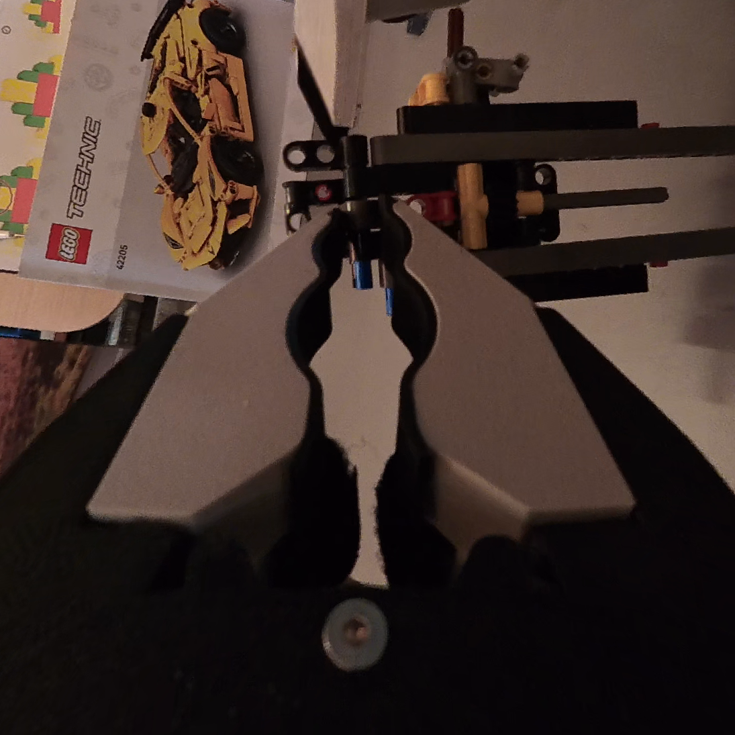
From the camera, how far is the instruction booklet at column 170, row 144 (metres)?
0.386
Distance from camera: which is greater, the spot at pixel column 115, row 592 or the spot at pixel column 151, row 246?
spot at pixel column 151, row 246
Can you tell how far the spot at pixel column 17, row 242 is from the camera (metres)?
0.404
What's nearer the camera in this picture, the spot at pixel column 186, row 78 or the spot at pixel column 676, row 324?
spot at pixel column 676, row 324
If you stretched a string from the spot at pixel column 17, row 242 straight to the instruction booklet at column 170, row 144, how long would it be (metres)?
0.140
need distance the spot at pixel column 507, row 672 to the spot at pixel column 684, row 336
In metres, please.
0.164
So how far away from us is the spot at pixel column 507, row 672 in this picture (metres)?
0.054
